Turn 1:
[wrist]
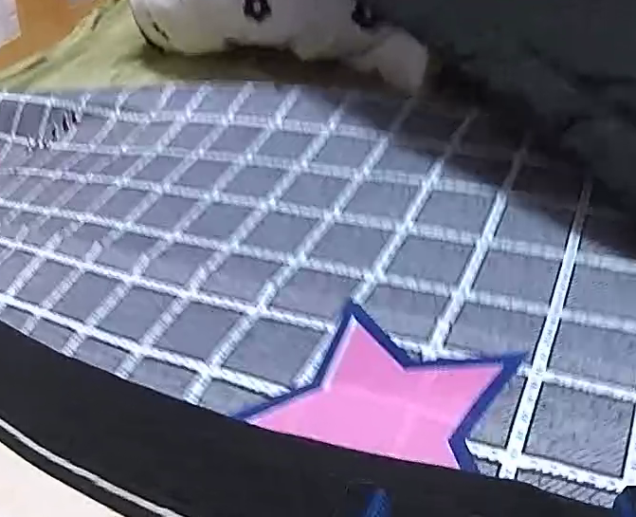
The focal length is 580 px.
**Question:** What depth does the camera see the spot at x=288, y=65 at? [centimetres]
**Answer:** The distance from the camera to the spot at x=288, y=65 is 48.4 centimetres.

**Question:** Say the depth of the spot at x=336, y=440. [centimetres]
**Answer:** The range from the camera to the spot at x=336, y=440 is 20.0 centimetres.

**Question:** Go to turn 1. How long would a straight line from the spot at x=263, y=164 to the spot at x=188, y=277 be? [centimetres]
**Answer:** In the real scene, the spot at x=263, y=164 and the spot at x=188, y=277 are separated by 10.4 centimetres, point to point.

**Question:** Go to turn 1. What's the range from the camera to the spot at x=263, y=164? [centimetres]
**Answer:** The spot at x=263, y=164 sits 36.9 centimetres from the camera.

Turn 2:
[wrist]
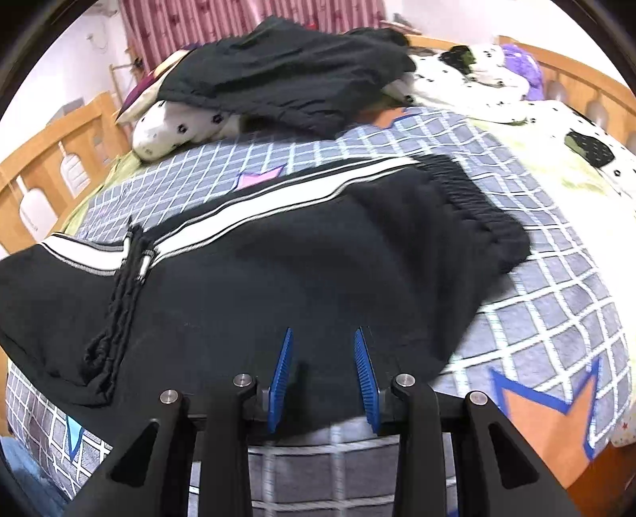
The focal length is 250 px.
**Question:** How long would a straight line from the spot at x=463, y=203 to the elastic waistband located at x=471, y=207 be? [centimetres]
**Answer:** The actual distance between the spot at x=463, y=203 and the elastic waistband located at x=471, y=207 is close to 0.7 centimetres.

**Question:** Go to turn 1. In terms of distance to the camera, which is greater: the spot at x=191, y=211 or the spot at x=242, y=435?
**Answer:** Looking at the spot at x=191, y=211 and the spot at x=242, y=435, the one further back is the spot at x=191, y=211.

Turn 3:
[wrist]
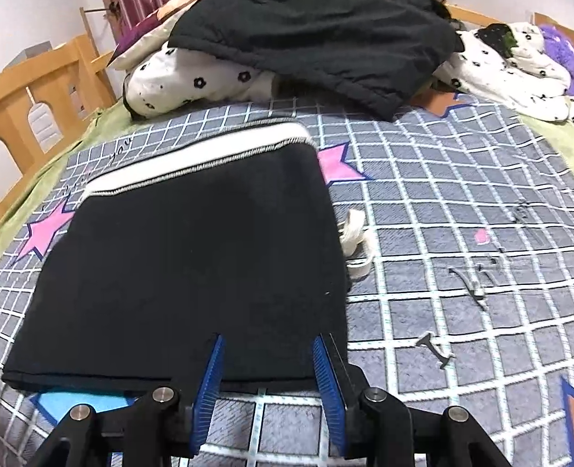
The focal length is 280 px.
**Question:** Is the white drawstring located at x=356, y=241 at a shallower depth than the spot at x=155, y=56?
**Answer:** yes

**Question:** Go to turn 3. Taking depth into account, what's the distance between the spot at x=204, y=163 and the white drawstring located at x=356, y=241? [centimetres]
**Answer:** The 3D distance between the spot at x=204, y=163 and the white drawstring located at x=356, y=241 comes to 16.1 centimetres.

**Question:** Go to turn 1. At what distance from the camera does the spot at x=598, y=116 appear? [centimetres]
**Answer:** The picture puts the spot at x=598, y=116 at a depth of 24.0 centimetres.

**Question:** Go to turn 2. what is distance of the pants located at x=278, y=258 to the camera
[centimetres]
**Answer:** From where the picture was taken, the pants located at x=278, y=258 are about 19.8 centimetres away.

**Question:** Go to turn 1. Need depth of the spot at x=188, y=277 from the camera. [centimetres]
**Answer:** Looking through the camera, the spot at x=188, y=277 is about 29.4 centimetres away.

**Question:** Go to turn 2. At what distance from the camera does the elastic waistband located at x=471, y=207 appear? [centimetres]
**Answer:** The elastic waistband located at x=471, y=207 lies at roughly 16.4 centimetres from the camera.

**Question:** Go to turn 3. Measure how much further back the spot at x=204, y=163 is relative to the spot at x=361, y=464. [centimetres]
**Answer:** Compared with the spot at x=361, y=464, the spot at x=204, y=163 is farther from the lens by 15.0 centimetres.

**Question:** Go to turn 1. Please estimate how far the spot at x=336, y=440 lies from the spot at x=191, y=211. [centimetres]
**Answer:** Measured in 3D, the distance from the spot at x=336, y=440 to the spot at x=191, y=211 is 19.0 centimetres.

